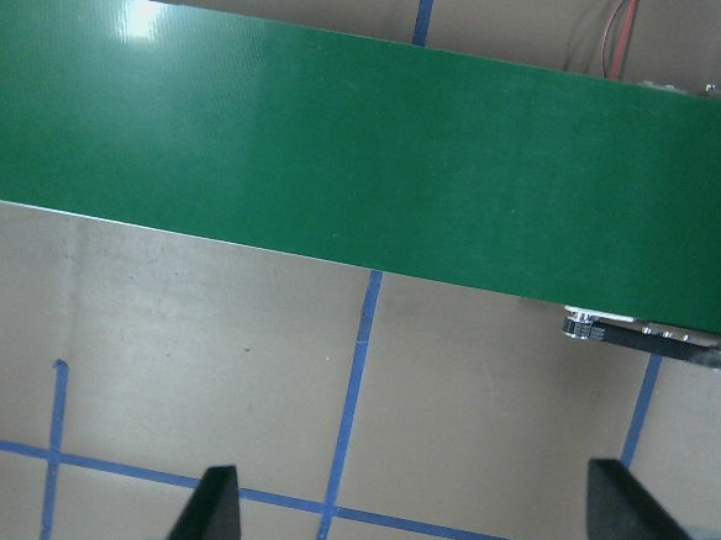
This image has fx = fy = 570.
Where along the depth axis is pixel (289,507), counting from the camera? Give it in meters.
Depth: 0.505 meters.
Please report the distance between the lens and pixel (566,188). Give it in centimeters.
37.6 centimeters from the camera.
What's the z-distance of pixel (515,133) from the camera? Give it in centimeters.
It's about 37.1 centimeters away.
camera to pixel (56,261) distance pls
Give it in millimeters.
Pixel (56,261) sits about 476 millimeters away.
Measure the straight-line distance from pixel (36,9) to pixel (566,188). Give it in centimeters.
My estimate is 36.5 centimeters.
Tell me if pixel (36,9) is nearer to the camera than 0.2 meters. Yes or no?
No
